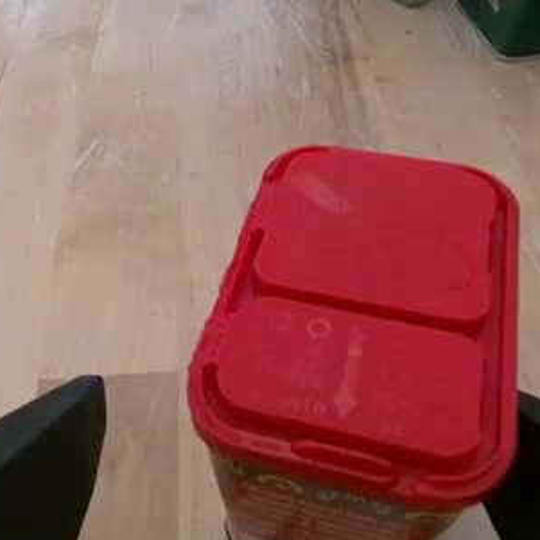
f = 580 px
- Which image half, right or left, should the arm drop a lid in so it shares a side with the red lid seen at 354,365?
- Right.
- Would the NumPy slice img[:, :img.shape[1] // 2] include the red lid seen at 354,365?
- No.
